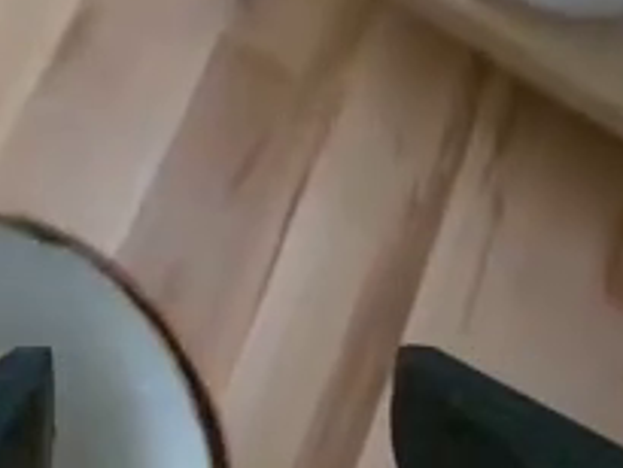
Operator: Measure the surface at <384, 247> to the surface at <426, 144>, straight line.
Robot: 39 mm
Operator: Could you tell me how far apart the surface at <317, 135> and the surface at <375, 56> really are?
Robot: 36 mm
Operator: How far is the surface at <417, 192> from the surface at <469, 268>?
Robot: 29 mm
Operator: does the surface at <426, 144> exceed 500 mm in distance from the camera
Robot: no
